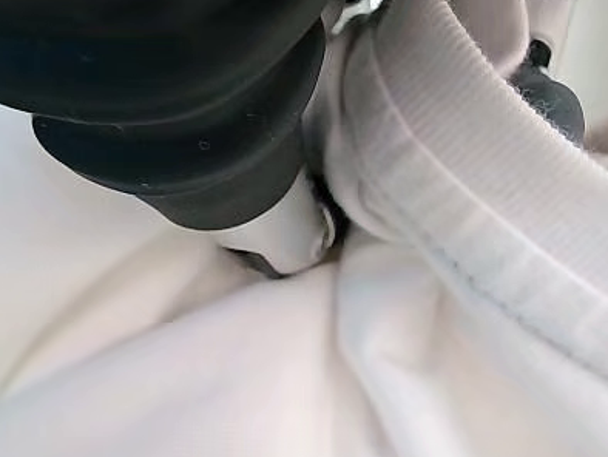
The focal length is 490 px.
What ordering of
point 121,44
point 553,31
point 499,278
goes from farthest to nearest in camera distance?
point 553,31 → point 499,278 → point 121,44

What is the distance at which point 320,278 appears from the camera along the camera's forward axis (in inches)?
3.52

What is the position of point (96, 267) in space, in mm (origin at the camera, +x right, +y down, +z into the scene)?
(-41, 8, 100)

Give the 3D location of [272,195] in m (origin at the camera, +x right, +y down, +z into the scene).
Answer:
(-0.005, -0.006, 0.083)

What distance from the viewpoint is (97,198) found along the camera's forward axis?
0.097 meters

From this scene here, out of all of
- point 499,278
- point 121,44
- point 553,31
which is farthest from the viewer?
point 553,31

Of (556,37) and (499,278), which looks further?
(556,37)

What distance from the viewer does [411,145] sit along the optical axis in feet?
0.258

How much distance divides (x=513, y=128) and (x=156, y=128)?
0.174 ft

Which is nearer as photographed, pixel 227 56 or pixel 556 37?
pixel 227 56

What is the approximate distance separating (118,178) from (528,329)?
67 millimetres

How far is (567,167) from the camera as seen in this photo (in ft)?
0.238

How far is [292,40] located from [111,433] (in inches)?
3.18

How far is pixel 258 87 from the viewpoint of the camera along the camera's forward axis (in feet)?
0.220

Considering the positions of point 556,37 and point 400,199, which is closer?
point 400,199

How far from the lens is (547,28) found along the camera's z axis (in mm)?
121

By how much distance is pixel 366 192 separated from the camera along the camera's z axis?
82 millimetres

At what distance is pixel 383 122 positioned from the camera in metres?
0.079

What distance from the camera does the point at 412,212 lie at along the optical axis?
0.260 ft

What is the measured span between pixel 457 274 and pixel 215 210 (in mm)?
42

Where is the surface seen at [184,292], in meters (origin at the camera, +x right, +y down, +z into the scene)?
(-0.024, 0.013, 0.099)
